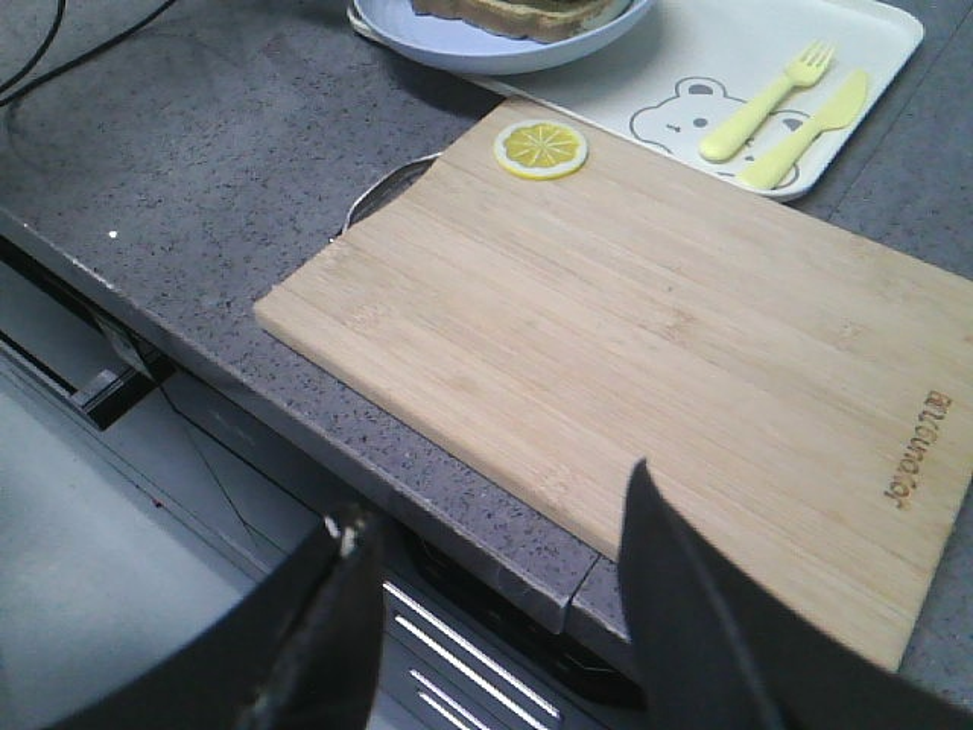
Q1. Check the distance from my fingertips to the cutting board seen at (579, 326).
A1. It's 0.271 m.

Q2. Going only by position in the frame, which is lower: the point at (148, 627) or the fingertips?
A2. The point at (148, 627) is lower in the frame.

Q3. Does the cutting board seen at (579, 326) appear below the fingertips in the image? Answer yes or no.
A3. No.

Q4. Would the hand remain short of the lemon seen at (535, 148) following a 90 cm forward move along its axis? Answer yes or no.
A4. no

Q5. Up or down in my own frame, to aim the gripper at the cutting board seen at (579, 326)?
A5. You'd move down.

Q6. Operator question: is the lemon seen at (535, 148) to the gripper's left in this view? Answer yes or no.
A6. no

